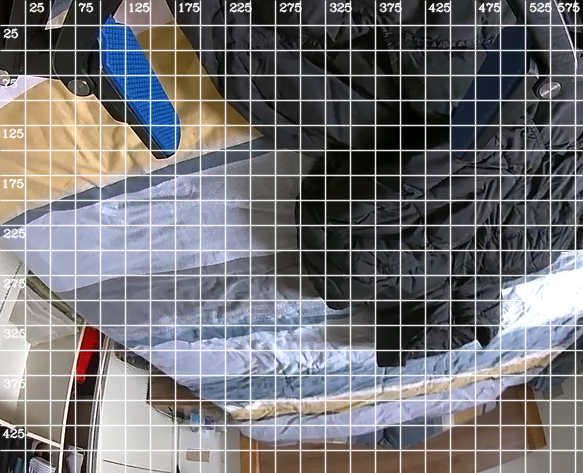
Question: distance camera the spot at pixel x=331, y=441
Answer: 1470 mm

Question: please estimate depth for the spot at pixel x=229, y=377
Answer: 932 mm

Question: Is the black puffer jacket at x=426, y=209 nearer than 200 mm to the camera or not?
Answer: no

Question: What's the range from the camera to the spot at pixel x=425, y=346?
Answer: 653 mm

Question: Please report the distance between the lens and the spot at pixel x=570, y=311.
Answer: 763 mm

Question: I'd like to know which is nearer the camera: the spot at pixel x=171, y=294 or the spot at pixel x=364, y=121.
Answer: the spot at pixel x=364, y=121

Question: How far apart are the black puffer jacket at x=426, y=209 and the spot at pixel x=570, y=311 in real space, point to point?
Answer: 940 mm

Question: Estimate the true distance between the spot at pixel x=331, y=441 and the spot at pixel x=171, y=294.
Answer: 1413 mm

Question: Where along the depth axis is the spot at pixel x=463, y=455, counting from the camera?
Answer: 1289 mm

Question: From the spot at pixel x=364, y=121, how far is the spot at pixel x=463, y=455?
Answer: 1869 mm

